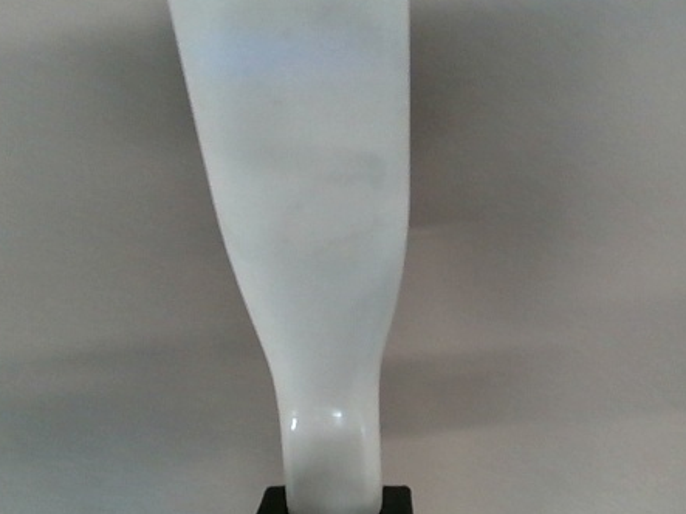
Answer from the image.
- Is the spot at (112, 211) or is the spot at (262, 253) the farther one from the camera?
- The spot at (112, 211)
- How far away from the viewer does the spot at (596, 107) sit? Roughly is fine. Spell it out.
- Sixteen centimetres
- the spot at (41, 75) or the spot at (536, 508) nearer to camera
- The spot at (41, 75)
- I want to know how far the spot at (239, 359) is from the camera. Roughly is fine. Spell it out.
- Twenty centimetres
- How far from the camera would you say the spot at (569, 364) is? Roughly is fine. Spell it out.
- Nineteen centimetres
